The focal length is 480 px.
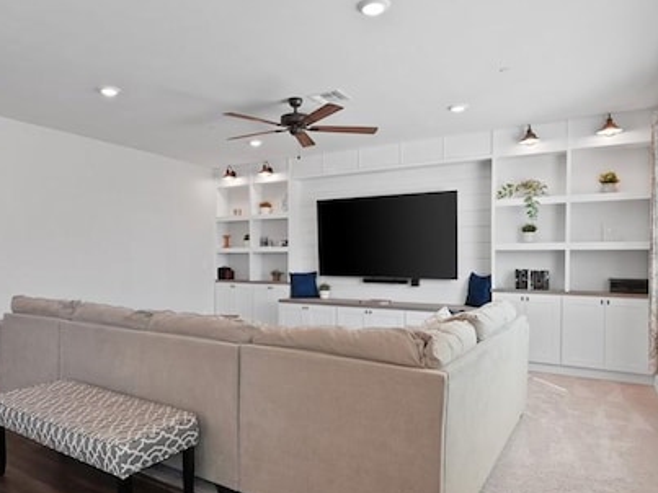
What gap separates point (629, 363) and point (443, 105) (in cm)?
305

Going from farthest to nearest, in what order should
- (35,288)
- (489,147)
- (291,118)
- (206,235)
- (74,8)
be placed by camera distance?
(206,235) > (489,147) > (35,288) > (291,118) > (74,8)

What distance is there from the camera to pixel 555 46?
354 cm

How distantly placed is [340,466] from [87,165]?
4980 millimetres

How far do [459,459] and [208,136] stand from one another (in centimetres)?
466

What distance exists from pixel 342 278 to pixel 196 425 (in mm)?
4664

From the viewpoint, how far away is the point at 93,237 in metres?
5.55

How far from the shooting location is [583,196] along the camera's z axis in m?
5.35

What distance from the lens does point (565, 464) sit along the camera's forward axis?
297 cm

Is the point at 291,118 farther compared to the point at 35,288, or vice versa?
the point at 35,288

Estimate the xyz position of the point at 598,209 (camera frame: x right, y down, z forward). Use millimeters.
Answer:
(2821, -378, 5519)

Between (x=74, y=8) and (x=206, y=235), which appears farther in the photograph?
(x=206, y=235)

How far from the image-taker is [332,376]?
202cm

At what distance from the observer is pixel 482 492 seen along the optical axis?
8.42ft

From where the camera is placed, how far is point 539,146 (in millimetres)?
5541

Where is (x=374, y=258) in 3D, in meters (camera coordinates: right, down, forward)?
(0.57, 0.17, 6.44)

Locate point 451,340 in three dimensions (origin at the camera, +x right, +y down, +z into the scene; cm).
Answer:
(49, 39, 204)

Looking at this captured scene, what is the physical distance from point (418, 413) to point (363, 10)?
7.40 feet

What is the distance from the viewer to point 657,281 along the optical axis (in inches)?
175

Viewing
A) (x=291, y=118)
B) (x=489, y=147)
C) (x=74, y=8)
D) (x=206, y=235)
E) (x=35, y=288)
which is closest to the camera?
(x=74, y=8)

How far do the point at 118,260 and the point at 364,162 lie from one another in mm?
3479

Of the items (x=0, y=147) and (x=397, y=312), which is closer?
(x=0, y=147)

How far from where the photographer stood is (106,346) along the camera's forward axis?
8.97 ft
